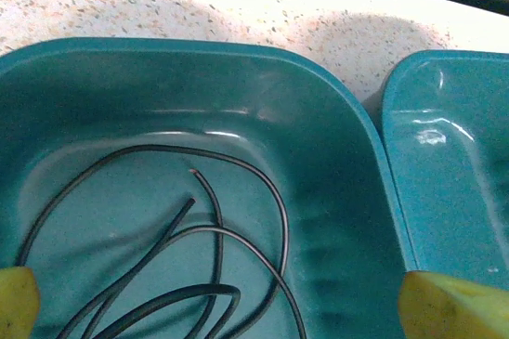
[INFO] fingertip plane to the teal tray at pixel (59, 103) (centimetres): 7
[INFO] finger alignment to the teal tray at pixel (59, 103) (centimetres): 6 to the left, 3 up
